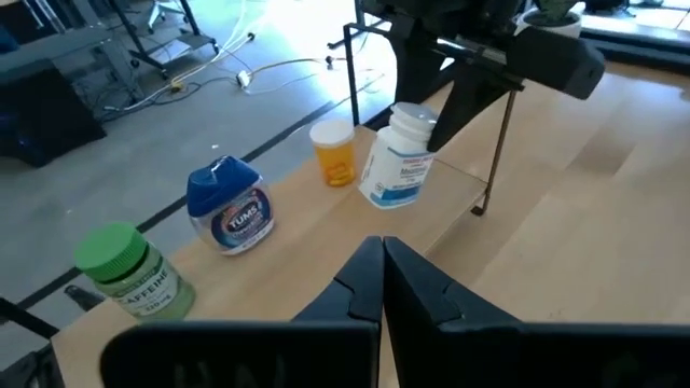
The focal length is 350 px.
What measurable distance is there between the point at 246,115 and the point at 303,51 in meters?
0.99

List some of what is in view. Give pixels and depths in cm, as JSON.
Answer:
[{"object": "white cap", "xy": [332, 132], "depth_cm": 36.4}, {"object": "blue-capped bottle", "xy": [230, 205], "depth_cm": 28.3}, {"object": "green bottle", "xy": [123, 268], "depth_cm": 23.3}, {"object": "white bottle", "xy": [398, 162], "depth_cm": 27.9}]

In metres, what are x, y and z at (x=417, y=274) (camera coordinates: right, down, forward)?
(0.016, 0.018, 0.080)

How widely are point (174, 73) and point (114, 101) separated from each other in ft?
1.63

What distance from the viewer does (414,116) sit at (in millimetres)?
266

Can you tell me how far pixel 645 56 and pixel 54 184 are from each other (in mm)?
2568

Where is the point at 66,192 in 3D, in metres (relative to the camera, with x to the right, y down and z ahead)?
(-1.540, -0.021, 1.890)

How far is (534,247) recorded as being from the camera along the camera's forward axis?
36.4 centimetres

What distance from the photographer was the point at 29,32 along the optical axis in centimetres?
202.2

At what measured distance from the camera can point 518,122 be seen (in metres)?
0.53

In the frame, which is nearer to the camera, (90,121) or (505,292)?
(505,292)

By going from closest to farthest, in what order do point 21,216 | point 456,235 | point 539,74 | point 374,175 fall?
point 539,74 → point 374,175 → point 456,235 → point 21,216

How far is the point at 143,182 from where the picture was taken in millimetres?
1851

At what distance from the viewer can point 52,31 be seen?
2.12 m

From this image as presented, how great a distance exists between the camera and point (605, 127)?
0.49 metres

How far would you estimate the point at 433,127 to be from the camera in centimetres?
26.6

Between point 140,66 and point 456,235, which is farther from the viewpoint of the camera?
point 140,66

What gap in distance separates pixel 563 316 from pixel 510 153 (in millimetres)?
243
